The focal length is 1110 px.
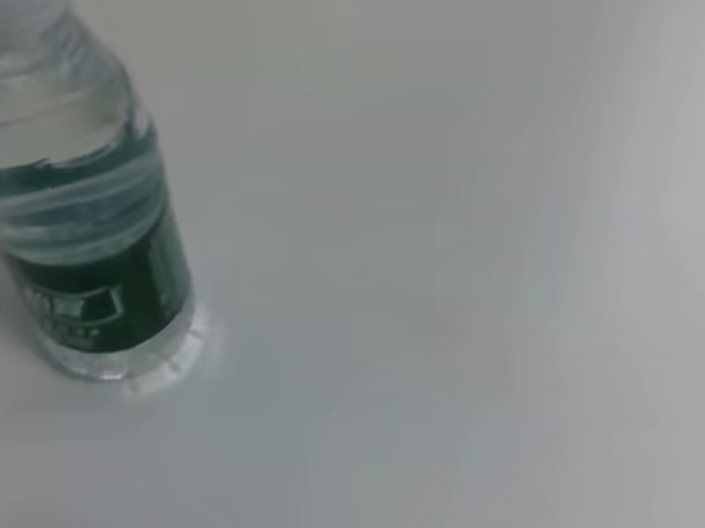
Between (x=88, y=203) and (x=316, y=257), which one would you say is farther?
(x=316, y=257)

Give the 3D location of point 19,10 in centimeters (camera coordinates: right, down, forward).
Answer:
(-8.4, -6.4, 28.2)

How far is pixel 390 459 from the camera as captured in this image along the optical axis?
0.399 meters

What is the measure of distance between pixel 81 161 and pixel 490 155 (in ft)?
0.700

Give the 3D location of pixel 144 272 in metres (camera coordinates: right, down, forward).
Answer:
(-0.069, 0.003, 0.367)

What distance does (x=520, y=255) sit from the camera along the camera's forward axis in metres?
0.453

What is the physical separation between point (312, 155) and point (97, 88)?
17.7cm

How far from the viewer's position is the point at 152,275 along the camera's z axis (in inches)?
14.64

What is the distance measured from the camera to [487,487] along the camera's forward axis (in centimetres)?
39.3

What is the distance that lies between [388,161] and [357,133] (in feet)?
0.068

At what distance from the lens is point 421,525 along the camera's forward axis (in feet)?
1.261

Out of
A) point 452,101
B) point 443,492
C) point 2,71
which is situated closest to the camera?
point 2,71

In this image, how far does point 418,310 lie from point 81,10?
0.234m

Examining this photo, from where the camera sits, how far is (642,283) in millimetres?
444

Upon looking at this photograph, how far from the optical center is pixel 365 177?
1.566 feet

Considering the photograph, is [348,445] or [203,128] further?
[203,128]

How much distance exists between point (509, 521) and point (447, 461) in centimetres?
3.0

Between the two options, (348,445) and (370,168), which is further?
(370,168)

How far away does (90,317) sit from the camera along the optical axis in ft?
1.221

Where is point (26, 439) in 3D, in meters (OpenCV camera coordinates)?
(-0.118, 0.064, 0.403)

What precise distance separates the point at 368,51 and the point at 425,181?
8.2cm

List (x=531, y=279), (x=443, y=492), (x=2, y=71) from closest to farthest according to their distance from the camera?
(x=2, y=71) → (x=443, y=492) → (x=531, y=279)

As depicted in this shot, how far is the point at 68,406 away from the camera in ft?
1.348
